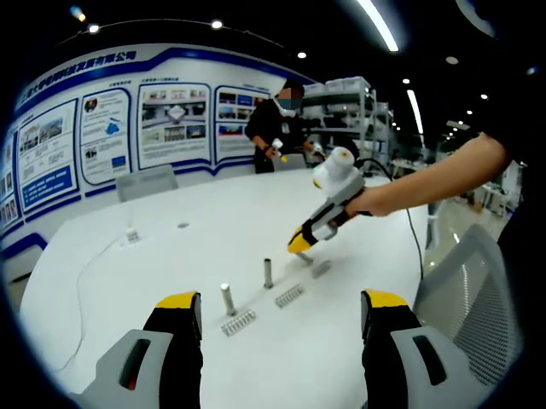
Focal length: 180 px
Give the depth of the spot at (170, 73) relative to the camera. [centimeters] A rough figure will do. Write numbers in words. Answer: one hundred forty-two centimetres
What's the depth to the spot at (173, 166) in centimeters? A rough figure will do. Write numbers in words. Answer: one hundred eighty-eight centimetres
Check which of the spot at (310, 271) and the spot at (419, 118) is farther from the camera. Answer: the spot at (419, 118)
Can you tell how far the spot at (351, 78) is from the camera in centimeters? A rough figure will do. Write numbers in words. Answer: one hundred eighty-three centimetres
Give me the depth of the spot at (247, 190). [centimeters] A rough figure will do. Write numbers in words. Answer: ninety-two centimetres
